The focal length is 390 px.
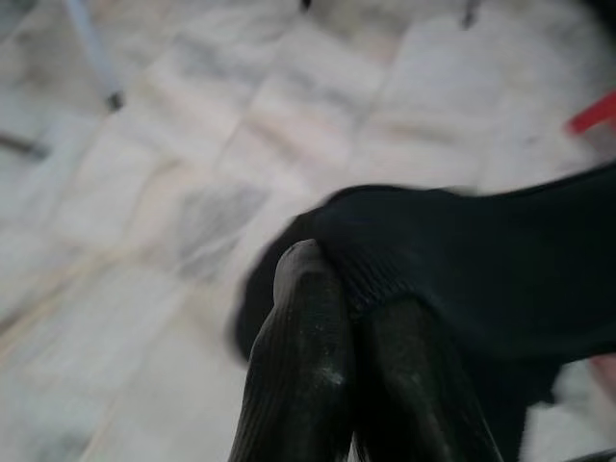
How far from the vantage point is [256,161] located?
805mm

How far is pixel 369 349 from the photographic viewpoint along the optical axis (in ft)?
0.20

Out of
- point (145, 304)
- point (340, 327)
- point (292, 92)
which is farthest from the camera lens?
point (292, 92)

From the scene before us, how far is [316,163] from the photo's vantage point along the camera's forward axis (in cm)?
82.7

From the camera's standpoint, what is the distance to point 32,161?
2.448 ft

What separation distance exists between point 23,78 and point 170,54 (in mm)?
298

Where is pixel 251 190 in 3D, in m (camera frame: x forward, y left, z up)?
(0.782, 0.122, 0.079)

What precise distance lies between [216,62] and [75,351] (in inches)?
25.68

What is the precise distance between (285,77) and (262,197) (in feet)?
1.02

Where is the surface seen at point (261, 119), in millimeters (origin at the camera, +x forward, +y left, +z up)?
(840, 110, 238)

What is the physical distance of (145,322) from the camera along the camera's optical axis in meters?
0.64

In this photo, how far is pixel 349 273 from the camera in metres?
0.07

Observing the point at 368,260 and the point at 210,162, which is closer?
the point at 368,260

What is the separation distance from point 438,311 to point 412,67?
1032 millimetres

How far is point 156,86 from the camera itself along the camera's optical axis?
2.724ft

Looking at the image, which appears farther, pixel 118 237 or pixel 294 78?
pixel 294 78

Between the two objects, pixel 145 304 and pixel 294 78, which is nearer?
pixel 145 304

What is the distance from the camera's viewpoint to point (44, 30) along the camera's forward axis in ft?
2.75

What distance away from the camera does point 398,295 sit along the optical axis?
0.214 feet

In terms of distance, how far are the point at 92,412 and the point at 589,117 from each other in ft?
3.96

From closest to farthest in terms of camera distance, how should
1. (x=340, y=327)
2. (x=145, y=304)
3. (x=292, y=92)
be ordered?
(x=340, y=327), (x=145, y=304), (x=292, y=92)

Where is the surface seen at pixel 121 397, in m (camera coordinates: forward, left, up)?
(0.598, 0.296, -0.261)

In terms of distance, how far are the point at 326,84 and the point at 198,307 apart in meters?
0.58
